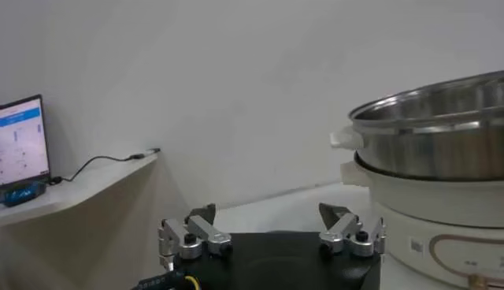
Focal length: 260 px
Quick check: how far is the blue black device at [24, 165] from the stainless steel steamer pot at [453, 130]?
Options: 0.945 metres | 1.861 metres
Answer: 0.945 metres
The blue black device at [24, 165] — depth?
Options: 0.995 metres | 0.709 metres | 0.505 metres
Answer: 0.709 metres
